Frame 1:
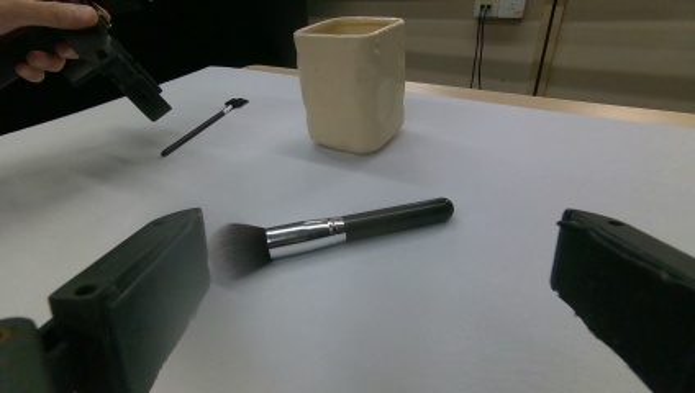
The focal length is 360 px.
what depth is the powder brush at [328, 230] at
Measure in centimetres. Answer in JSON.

{"estimate_cm": 23}

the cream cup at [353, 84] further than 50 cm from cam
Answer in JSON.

{"estimate": false}

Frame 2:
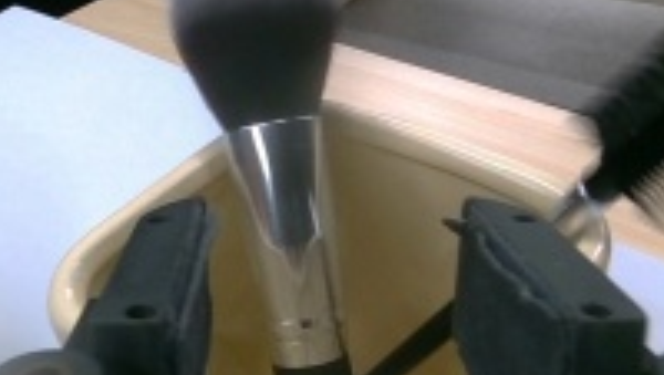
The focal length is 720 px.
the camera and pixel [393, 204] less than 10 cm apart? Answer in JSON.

{"estimate": false}

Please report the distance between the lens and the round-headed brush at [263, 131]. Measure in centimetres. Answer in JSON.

{"estimate_cm": 13}

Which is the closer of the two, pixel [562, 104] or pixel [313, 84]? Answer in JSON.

{"estimate": "pixel [313, 84]"}

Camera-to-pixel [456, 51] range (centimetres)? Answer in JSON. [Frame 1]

{"estimate_cm": 145}

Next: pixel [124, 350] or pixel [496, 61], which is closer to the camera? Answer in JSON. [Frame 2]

{"estimate": "pixel [124, 350]"}

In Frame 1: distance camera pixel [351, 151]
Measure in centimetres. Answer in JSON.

{"estimate_cm": 34}

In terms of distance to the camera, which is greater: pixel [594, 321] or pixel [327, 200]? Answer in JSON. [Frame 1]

{"estimate": "pixel [327, 200]"}

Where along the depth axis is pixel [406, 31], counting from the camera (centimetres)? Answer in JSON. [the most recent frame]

{"estimate_cm": 175}

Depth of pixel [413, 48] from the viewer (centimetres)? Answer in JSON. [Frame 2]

{"estimate_cm": 172}

